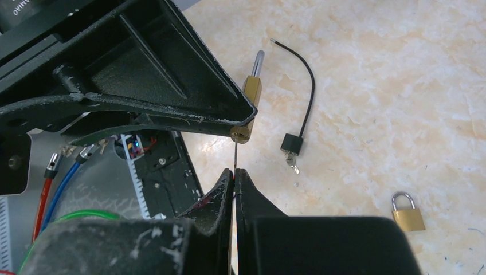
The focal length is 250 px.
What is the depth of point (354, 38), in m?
0.483
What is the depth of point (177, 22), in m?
0.126
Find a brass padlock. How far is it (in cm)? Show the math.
Location: (407, 217)
Opposite edges: (399, 191), (412, 230)
Apparent size = √((412 − 399)² + (230 − 191)²) = 41 px
Actual size ≈ 5.9 cm
Depth = focal length × actual size ÷ apparent size = 250 × 5.9 ÷ 41 = 36.0 cm
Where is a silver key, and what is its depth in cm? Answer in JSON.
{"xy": [290, 157], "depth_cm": 45.0}
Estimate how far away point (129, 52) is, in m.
0.126
